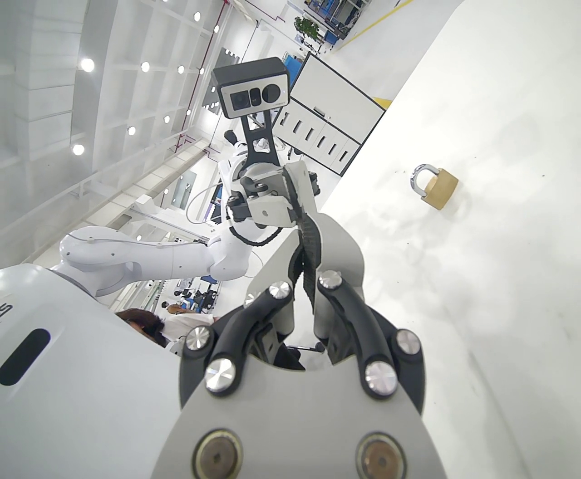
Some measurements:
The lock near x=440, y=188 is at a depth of 26.5 cm.
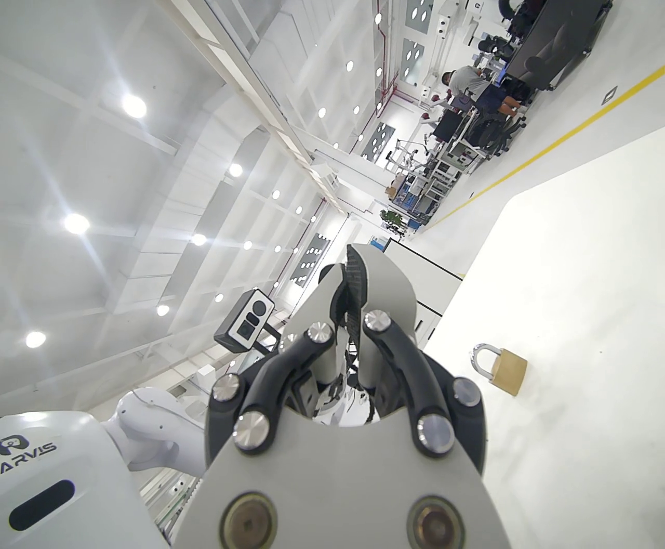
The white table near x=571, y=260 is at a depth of 29.7 cm.
